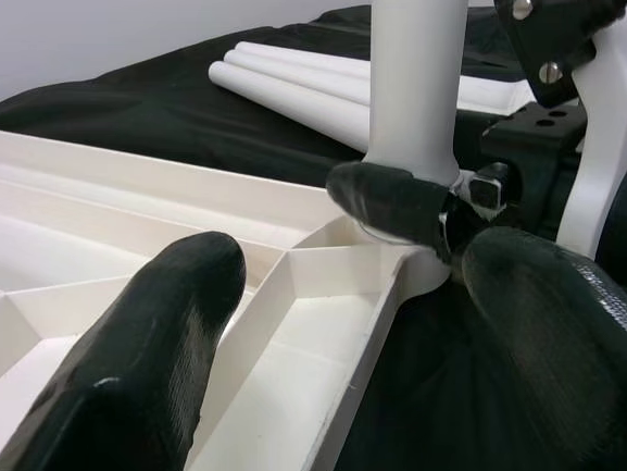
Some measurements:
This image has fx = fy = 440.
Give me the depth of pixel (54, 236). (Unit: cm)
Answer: 29.4
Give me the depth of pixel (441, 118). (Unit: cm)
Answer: 15.8
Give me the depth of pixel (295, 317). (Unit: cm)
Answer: 21.0
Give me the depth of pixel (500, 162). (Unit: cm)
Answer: 13.8
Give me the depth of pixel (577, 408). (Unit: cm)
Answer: 6.4
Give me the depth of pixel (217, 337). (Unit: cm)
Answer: 8.7
